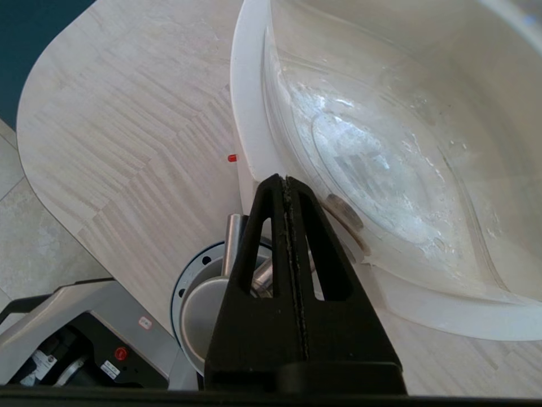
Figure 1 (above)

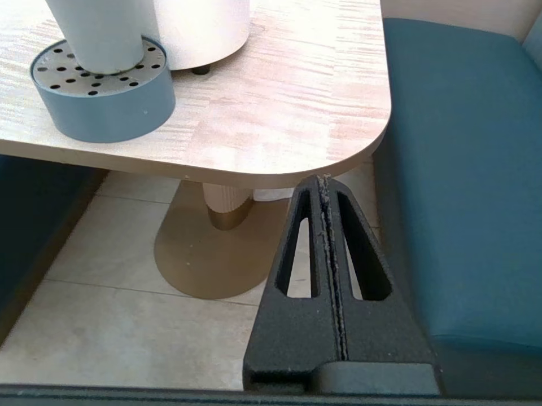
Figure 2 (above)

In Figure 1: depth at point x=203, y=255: 326 mm
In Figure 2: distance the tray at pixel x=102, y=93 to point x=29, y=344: 857 mm
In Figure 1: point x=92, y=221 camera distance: 377 mm
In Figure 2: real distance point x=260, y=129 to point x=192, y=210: 844 mm
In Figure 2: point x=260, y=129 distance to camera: 348 mm
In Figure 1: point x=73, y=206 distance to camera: 381 mm
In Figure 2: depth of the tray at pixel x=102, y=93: 312 mm
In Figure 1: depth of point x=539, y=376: 337 mm
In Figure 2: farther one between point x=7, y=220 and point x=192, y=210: point x=192, y=210
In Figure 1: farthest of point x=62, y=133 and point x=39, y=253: point x=39, y=253
